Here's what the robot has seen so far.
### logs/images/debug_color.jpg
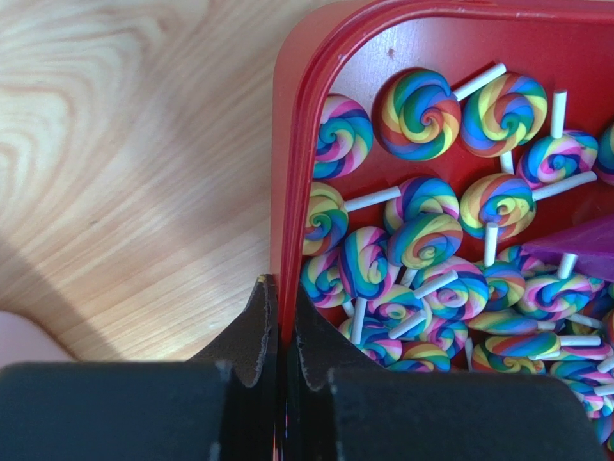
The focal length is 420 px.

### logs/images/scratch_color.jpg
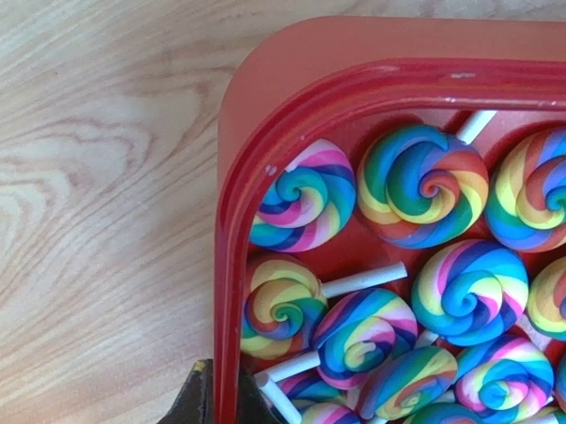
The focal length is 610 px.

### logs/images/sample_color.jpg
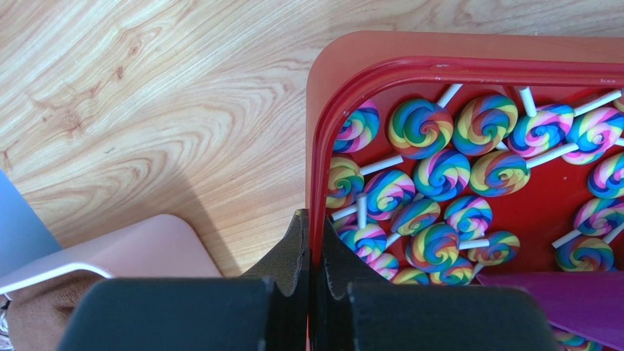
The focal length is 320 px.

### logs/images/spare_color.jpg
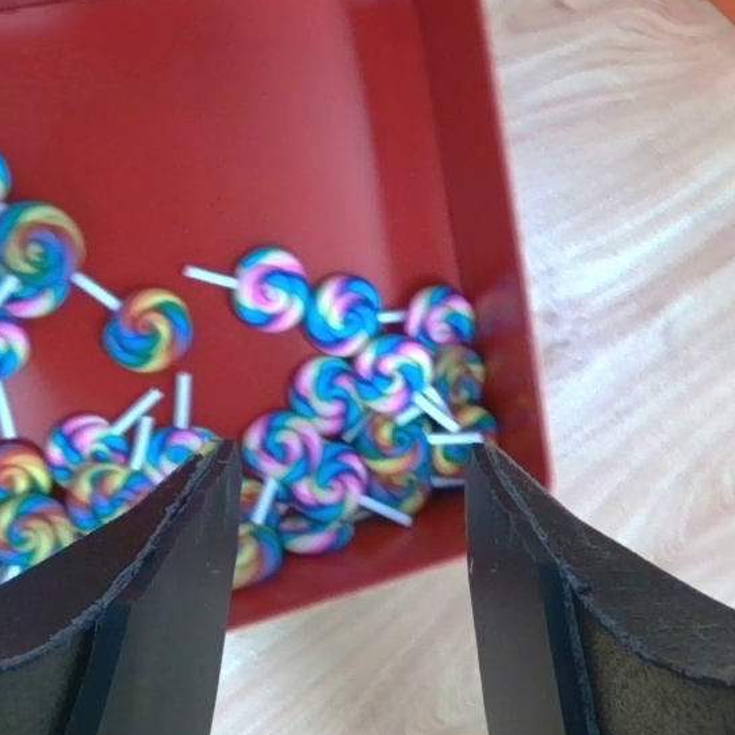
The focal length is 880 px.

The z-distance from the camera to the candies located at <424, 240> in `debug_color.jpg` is 14.6 cm.
